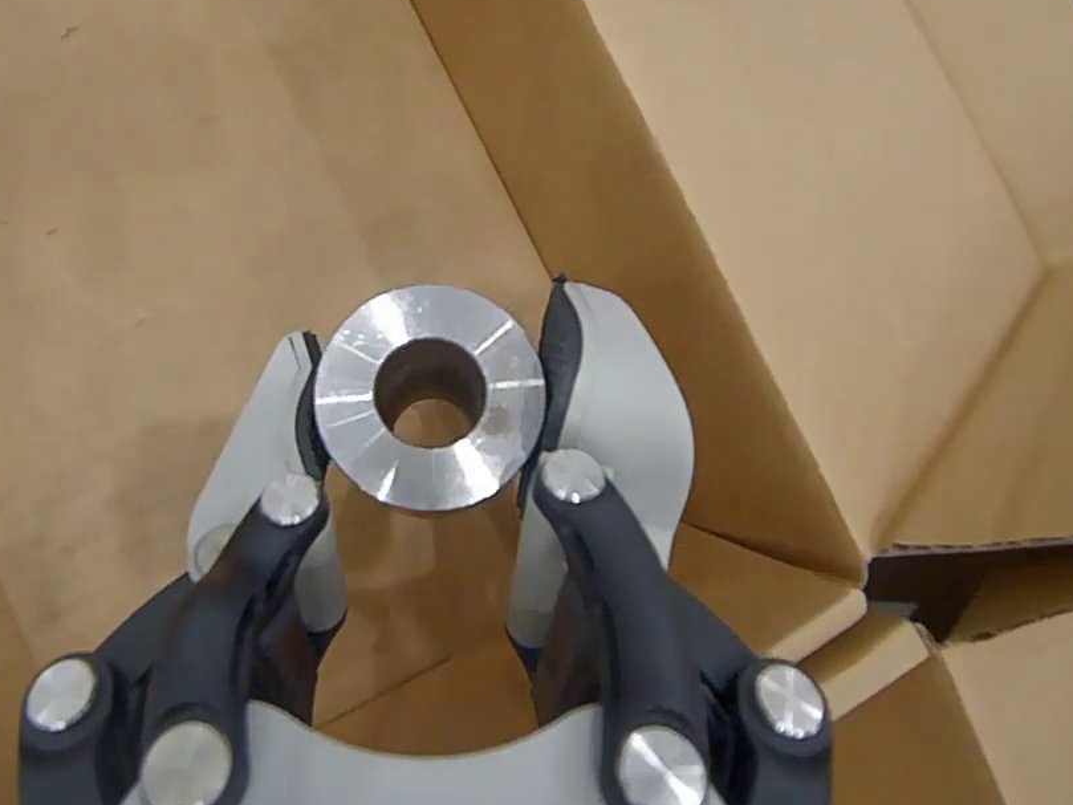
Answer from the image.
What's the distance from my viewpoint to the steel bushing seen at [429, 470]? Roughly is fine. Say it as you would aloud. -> eleven centimetres
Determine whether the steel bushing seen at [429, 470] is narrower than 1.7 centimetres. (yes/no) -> no
